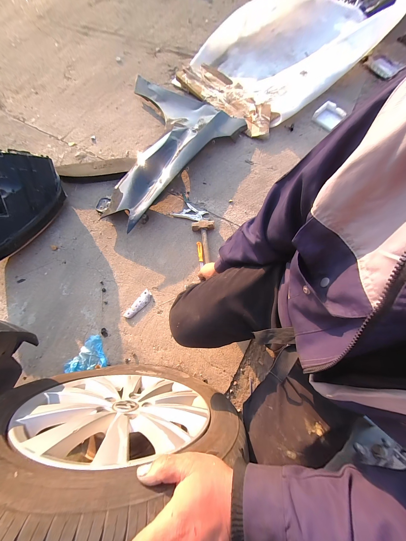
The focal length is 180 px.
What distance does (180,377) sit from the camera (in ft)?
2.221

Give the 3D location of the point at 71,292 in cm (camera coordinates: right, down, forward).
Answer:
(-58.4, 9.7, 79.3)

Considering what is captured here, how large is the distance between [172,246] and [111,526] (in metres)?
0.784

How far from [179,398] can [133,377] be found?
0.238 metres

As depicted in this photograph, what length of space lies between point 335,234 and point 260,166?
1000 mm

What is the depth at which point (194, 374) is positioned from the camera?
71.4 cm

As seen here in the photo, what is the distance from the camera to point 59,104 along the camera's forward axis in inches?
46.95

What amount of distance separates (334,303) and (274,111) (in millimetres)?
1322

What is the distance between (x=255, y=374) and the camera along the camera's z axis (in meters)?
0.736

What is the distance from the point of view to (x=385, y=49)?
4.257 ft

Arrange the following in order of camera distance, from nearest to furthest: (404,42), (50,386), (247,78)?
(50,386), (247,78), (404,42)

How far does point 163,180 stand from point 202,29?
172.5 centimetres

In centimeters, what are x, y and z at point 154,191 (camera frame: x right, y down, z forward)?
(-22.5, -36.9, 83.0)

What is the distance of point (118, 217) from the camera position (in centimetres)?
91.1

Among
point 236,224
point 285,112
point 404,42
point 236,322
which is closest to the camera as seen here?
point 236,322

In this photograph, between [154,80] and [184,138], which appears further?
[154,80]

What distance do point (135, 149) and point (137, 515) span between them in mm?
1369

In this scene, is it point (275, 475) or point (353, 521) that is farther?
point (275, 475)

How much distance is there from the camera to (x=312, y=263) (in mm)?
241

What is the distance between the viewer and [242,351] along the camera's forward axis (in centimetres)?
74.2

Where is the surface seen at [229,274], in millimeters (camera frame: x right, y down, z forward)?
(75, 11, 503)

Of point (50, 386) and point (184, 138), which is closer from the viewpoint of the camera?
point (50, 386)

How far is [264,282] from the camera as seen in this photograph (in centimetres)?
45.8
